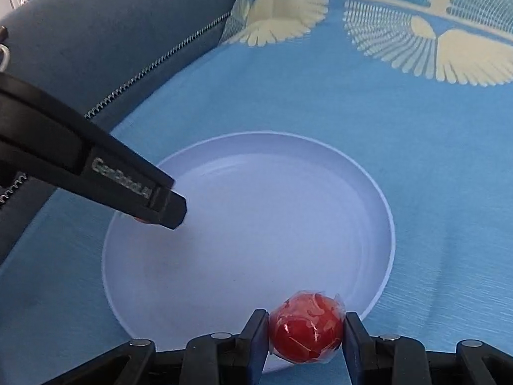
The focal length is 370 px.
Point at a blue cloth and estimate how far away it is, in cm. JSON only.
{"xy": [506, 190], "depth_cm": 29.0}
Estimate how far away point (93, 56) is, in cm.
29.9
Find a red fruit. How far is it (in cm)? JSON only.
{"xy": [305, 329], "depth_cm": 12.3}
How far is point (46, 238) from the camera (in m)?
0.260
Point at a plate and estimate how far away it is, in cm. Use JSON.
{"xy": [283, 215], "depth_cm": 27.2}
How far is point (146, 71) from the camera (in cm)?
37.4
